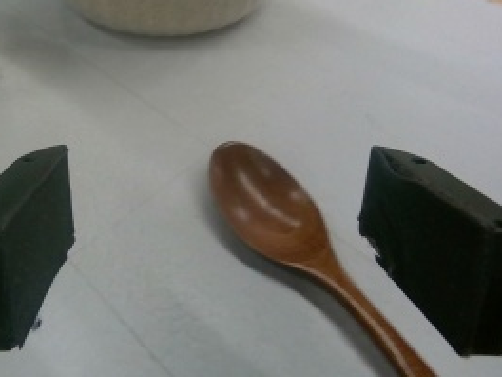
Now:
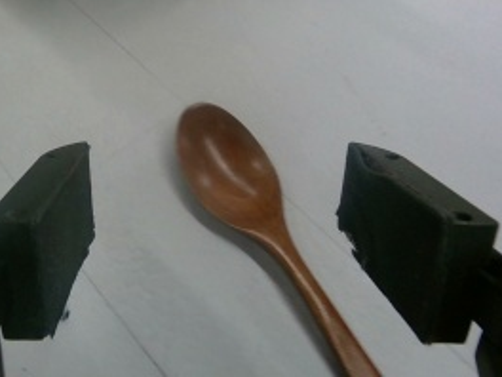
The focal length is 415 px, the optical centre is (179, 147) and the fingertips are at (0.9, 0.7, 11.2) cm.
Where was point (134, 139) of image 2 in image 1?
[164, 184]
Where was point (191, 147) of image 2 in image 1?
[225, 182]
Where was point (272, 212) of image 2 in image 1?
[319, 244]
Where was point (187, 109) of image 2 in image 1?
[217, 148]
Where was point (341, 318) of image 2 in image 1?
[413, 352]
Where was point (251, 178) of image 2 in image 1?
[291, 211]
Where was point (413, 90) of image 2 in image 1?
[436, 122]
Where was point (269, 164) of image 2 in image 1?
[307, 197]
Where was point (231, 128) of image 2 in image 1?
[263, 163]
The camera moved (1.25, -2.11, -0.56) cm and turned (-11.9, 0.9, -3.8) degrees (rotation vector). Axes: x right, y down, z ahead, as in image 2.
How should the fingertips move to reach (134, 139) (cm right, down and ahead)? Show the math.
In image 1: (164, 184)
Lens distortion: small
With the camera's turn undone = (164, 184) rotated by (11.9, -0.9, 3.8) degrees = (158, 96)
Disparity in y = 96 - 139 = -43 px
Pixels from centre = 96 - 147 = -51 px
Depth = (focal length * move down - pixels from centre * move ahead) / disparity = (415 * (-2.11) - (-51) * (-0.56)) / (-43) = (-875.65 - 28.56) / (-43) = -904.21 / (-43) = 21.0 cm
Right of the camera = (x - centre x) * depth / focal length = (134 - 179) * 21.0 / 415 = -2.3 cm
Down from the camera = (y - centre y) * depth / focal length = (139 - 147) * 21.0 / 415 = -0.4 cm
From the fingertips = (right, down, depth) - fingertips = (-2.3, -0.4, 21.0) - (0.9, 0.7, 11.2) = (-3.2, -1.1, 9.8) cm
Between the fingers? no
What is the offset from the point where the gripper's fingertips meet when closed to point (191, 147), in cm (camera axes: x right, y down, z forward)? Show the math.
In image 1: (225, 182)
Lens distortion: small
With the camera's turn undone = (225, 182) rotated by (11.9, -0.9, 3.8) degrees = (219, 98)
Disparity in y = 98 - 147 = -49 px
Pixels from centre = 98 - 147 = -49 px
Depth = (focal length * move down - pixels from centre * move ahead) / disparity = (415 * (-2.11) - (-49) * (-0.56)) / (-49) = (-875.65 - 27.44) / (-49) = -903.09 / (-49) = 18.4 cm
Right of the camera = (x - centre x) * depth / focal length = (191 - 179) * 18.4 / 415 = 0.5 cm
Down from the camera = (y - centre y) * depth / focal length = (147 - 147) * 18.4 / 415 = 0.0 cm
From the fingertips = (right, down, depth) - fingertips = (0.5, 0.0, 18.4) - (0.9, 0.7, 11.2) = (-0.4, -0.7, 7.2) cm
Between the fingers? no
